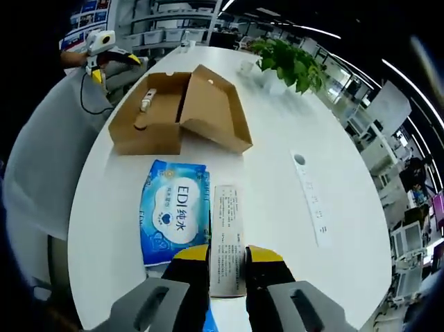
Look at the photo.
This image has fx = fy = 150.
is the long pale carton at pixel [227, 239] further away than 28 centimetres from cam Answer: no
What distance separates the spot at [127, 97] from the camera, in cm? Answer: Roughly 25.4 centimetres.
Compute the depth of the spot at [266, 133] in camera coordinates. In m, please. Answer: The camera is 0.423 metres from the spot at [266, 133].
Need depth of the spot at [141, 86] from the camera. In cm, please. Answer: It's 31.1 centimetres away.
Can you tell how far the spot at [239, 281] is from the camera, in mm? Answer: Roughly 83 millimetres from the viewpoint.
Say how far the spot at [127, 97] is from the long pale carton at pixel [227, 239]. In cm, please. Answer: Straight line: 37.3 centimetres.
